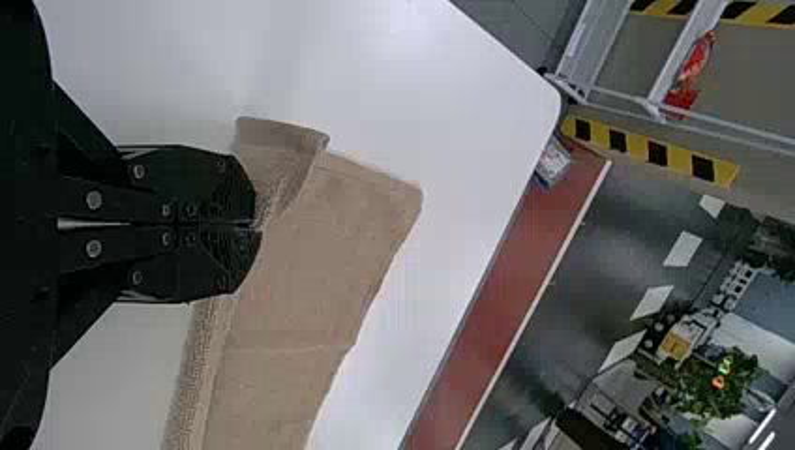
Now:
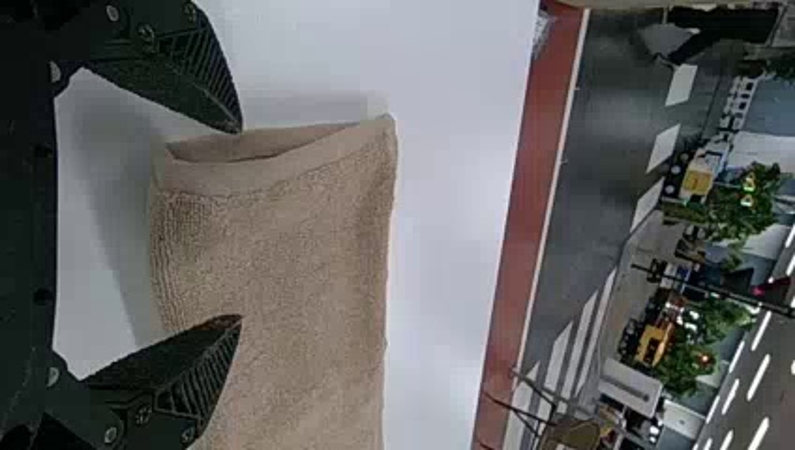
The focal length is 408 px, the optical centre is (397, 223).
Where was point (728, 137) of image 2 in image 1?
[718, 314]
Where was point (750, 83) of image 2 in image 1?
[750, 271]
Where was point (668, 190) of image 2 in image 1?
[647, 344]
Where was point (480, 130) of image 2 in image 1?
[456, 254]
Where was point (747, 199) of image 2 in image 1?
[718, 380]
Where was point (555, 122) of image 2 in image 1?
[554, 246]
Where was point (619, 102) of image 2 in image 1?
[619, 247]
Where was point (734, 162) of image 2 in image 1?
[717, 339]
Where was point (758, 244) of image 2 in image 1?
[721, 429]
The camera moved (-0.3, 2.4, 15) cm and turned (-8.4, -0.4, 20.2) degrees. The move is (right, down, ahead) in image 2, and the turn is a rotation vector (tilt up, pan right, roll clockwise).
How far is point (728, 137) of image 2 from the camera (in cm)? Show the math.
Match in image 1: (718, 314)
Lens distortion: small
With the camera's turn undone = (718, 314) rotated by (8.4, 0.4, -20.2) degrees = (723, 138)
Shift in x = 723 − 728 = -5 px, too small to triangulate
Depth by eye ≈ 1058.0 cm
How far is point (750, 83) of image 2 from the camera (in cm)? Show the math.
Match in image 1: (750, 271)
Lens distortion: small
With the camera's turn undone = (750, 271) rotated by (8.4, 0.4, -20.2) degrees = (745, 84)
Shift in x = 745 − 750 = -5 px, too small to triangulate
Depth by eye ≈ 1060.0 cm
